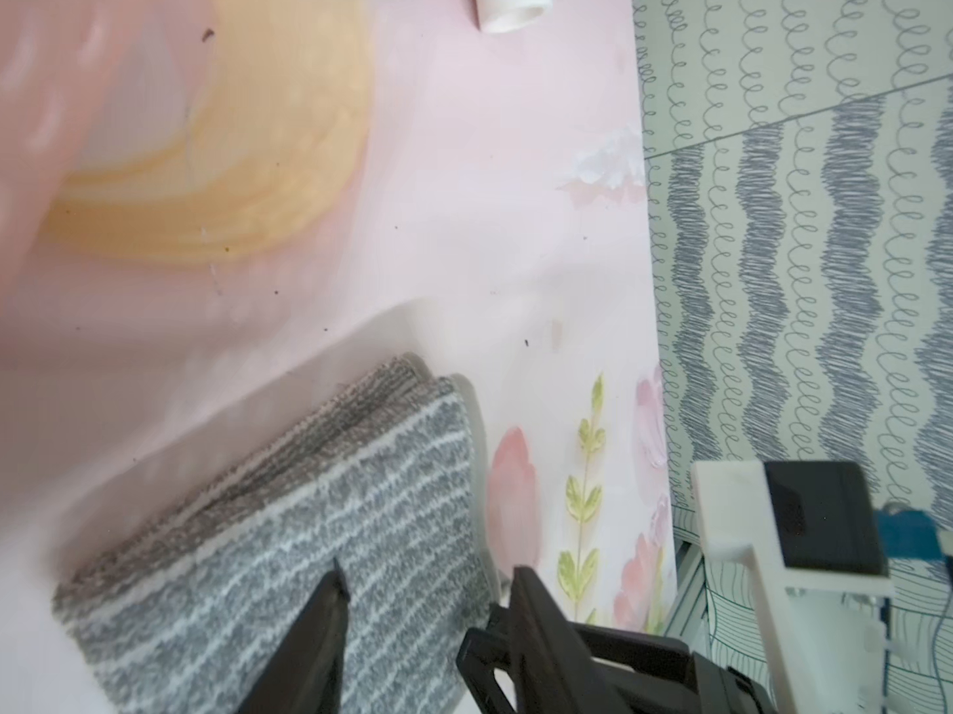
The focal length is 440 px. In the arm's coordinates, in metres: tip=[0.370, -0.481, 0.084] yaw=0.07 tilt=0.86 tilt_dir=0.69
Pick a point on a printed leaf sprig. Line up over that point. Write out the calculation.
Printed leaf sprig: pixel (584, 494)
Spot straight below the gripper: (314, 523)
Error right in the image ≈ 0.210 m
Error up in the image ≈ -0.045 m (measured in the arm's xy plane; from this camera angle, the point appears above the landing spot)
Image right, in the arm's axes = (cos(yaw), sin(yaw)) = (cos(0.07), sin(0.07)) = (0.998, 0.070)
Image up, in the arm's axes = (-sin(yaw), cos(yaw)) = (-0.070, 0.998)
Move = error right × image right + error up × image up = 0.210 × (0.998, 0.070) + (-0.045) × (-0.070, 0.998) = (0.213, -0.030) m
Goal = tip + move = (0.370, -0.481) + (0.213, -0.030) = (0.583, -0.511) m
Length of the move = √(0.213² + (-0.030)²) = 0.215 m
Already lined up (within 0.02 m)? 0.215 ≥ 0.02, so no
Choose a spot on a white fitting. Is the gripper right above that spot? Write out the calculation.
White fitting: pixel (523, 4)
Spot straight below the gripper: (314, 523)
Error right in the image ≈ 0.100 m
Error up in the image ≈ 0.191 m
Image right, in the arm's axes = (cos(yaw), sin(yaw)) = (cos(0.07), sin(0.07)) = (0.998, 0.070)
Image up, in the arm's axes = (-sin(yaw), cos(yaw)) = (-0.070, 0.998)
Move = error right × image right + error up × image up = 0.100 × (0.998, 0.070) + 0.191 × (-0.070, 0.998) = (0.086, 0.198) m
Goal = tip + move = (0.370, -0.481) + (0.086, 0.198) = (0.456, -0.283) m
Length of the move = √(0.086² + 0.198²) = 0.216 m
Lined up (within 0.02 m)? 0.216 ≥ 0.02, so no
